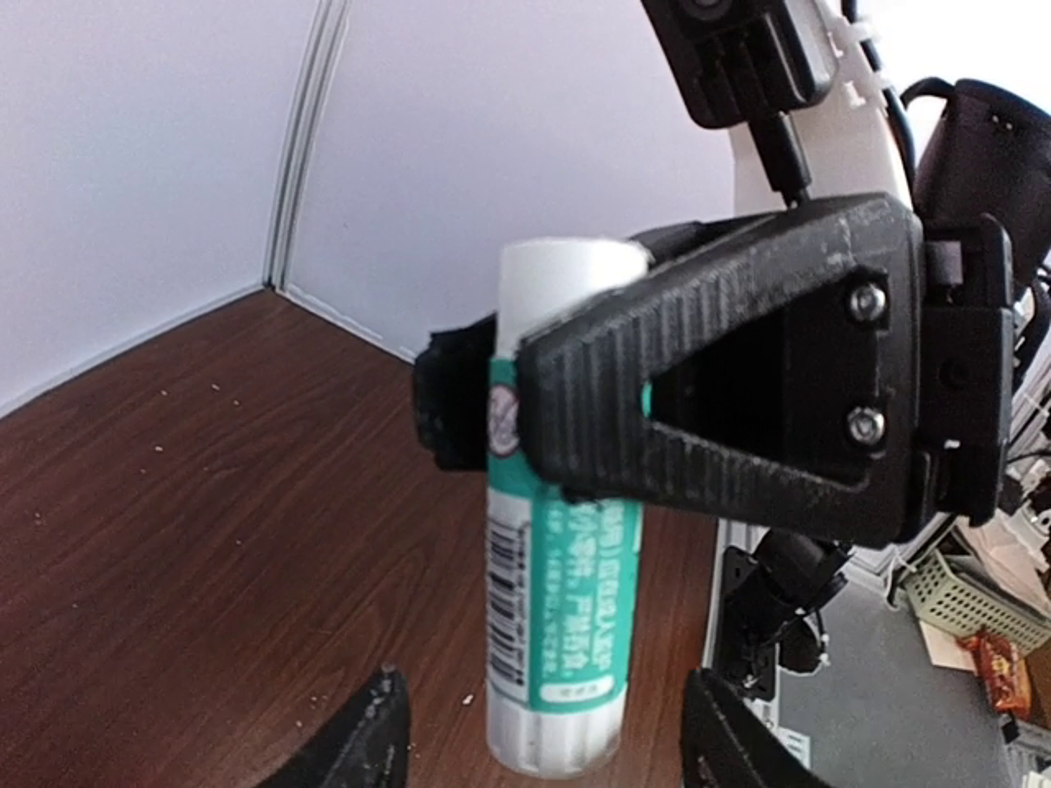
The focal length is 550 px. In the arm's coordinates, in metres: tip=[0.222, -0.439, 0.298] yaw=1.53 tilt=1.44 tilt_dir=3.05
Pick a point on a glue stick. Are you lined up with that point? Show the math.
Glue stick: at (560, 558)
Where the gripper would land if it went straight down: (545, 698)
Error right in the image ≈ -0.012 m (measured parallel to the ground, though from here the point appears right of the landing spot)
Error up in the image ≈ -0.001 m
Image right, in the arm's axes = (cos(yaw), sin(yaw)) = (cos(1.53), sin(1.53)) = (0.041, 0.999)
Image up, in the arm's axes = (-sin(yaw), cos(yaw)) = (-0.999, 0.041)
Move = error right × image right + error up × image up = -0.012 × (0.041, 0.999) + (-0.001) × (-0.999, 0.041) = (0.001, -0.012) m
New position = tip + move = (0.222, -0.439) + (0.001, -0.012) = (0.223, -0.451) m
Length of the move = √(0.001² + (-0.012)²) = 0.012 m
Lined up (within 0.02 m)? 0.012 < 0.02, so yes
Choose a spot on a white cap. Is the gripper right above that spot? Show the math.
White cap: at (549, 274)
Where the gripper would land if it went straight down: (545, 698)
Error right in the image ≈ -0.024 m
Error up in the image ≈ 0.017 m
Image right, in the arm's axes = (cos(yaw), sin(yaw)) = (cos(1.53), sin(1.53)) = (0.041, 0.999)
Image up, in the arm's axes = (-sin(yaw), cos(yaw)) = (-0.999, 0.041)
Move = error right × image right + error up × image up = -0.024 × (0.041, 0.999) + 0.017 × (-0.999, 0.041) = (-0.018, -0.023) m
New position = tip + move = (0.222, -0.439) + (-0.018, -0.023) = (0.204, -0.462) m
Length of the move = √((-0.018)² + (-0.023)²) = 0.029 m
Lined up (within 0.02 m)? 0.029 ≥ 0.02, so no
